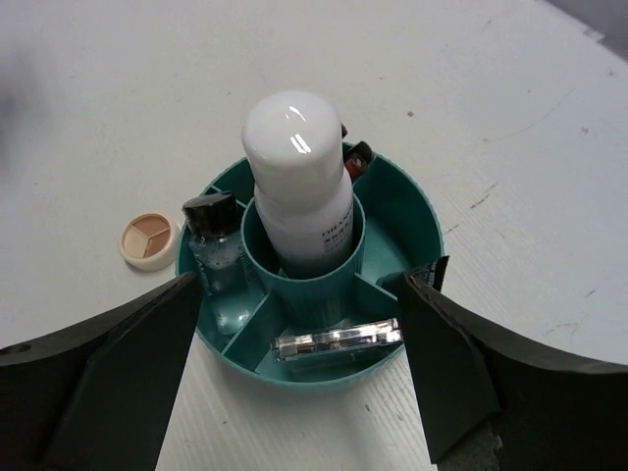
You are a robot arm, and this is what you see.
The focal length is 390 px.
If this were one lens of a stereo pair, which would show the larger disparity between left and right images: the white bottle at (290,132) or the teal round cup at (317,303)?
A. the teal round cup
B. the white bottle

B. the white bottle

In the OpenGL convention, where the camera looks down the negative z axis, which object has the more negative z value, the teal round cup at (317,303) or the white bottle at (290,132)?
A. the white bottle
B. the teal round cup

B. the teal round cup

